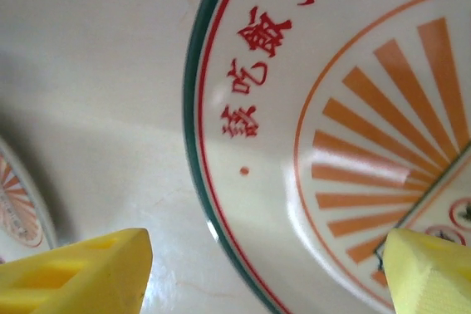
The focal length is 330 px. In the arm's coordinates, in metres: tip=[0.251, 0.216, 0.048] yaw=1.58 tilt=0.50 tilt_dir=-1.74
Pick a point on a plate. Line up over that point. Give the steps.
Plate: at (358, 85)
Going straight down, the gripper lands at: (312, 188)
Gap right in the image: about 0.013 m
Gap up in the image: about 0.041 m
Image right, in the arm's axes = (cos(yaw), sin(yaw)) = (cos(1.58), sin(1.58)) = (-0.009, 1.000)
Image up, in the arm's axes = (-sin(yaw), cos(yaw)) = (-1.000, -0.009)
Move = gap right * image right + gap up * image up = 0.013 * (-0.009, 1.000) + 0.041 * (-1.000, -0.009) = (-0.041, 0.013) m
Goal = tip + move = (0.251, 0.216) + (-0.041, 0.013) = (0.210, 0.229) m
Length of the move = sqrt((-0.041)^2 + 0.013^2) = 0.043 m
Lined up to begin with (within 0.02 m)? 0.043 >= 0.02, so no
